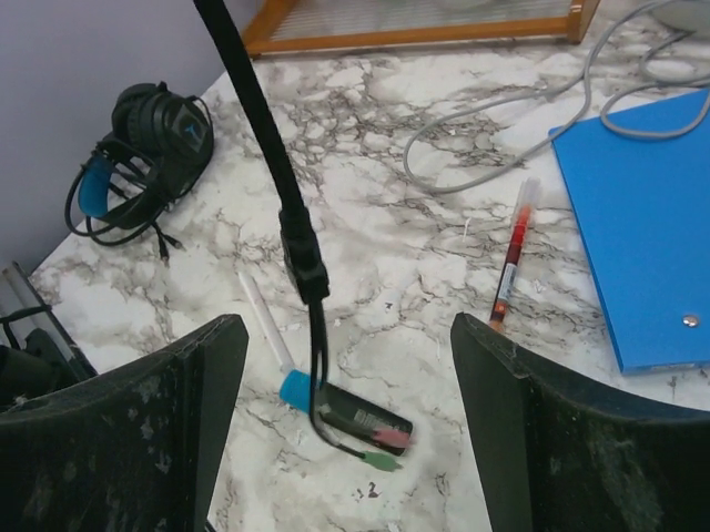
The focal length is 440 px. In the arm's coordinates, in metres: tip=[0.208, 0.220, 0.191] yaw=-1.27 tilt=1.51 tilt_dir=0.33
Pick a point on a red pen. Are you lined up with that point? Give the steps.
Red pen: pixel (528, 193)
Going straight down, the gripper lands at: (453, 449)
Error right in the image ≈ 0.091 m
Error up in the image ≈ 0.189 m
Image right, in the arm's axes = (cos(yaw), sin(yaw)) = (cos(-1.27), sin(-1.27)) = (0.296, -0.955)
Image up, in the arm's axes = (-sin(yaw), cos(yaw)) = (0.955, 0.296)
Move = error right · image right + error up · image up = 0.091 · (0.296, -0.955) + 0.189 · (0.955, 0.296) = (0.207, -0.031) m
New position = tip + move = (0.208, 0.220) + (0.207, -0.031) = (0.415, 0.189) m
Distance to move = √(0.207² + (-0.031)²) = 0.209 m
Lined up (within 0.02 m)? 0.209 ≥ 0.02, so no
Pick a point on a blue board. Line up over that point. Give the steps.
Blue board: pixel (639, 193)
Going straight down, the gripper lands at: (453, 449)
Error right in the image ≈ 0.162 m
Error up in the image ≈ 0.156 m
Image right, in the arm's axes = (cos(yaw), sin(yaw)) = (cos(-1.27), sin(-1.27)) = (0.296, -0.955)
Image up, in the arm's axes = (-sin(yaw), cos(yaw)) = (0.955, 0.296)
Move = error right · image right + error up · image up = 0.162 · (0.296, -0.955) + 0.156 · (0.955, 0.296) = (0.197, -0.109) m
New position = tip + move = (0.208, 0.220) + (0.197, -0.109) = (0.405, 0.111) m
Distance to move = √(0.197² + (-0.109)²) = 0.225 m
Lined up already (within 0.02 m)? 0.225 ≥ 0.02, so no
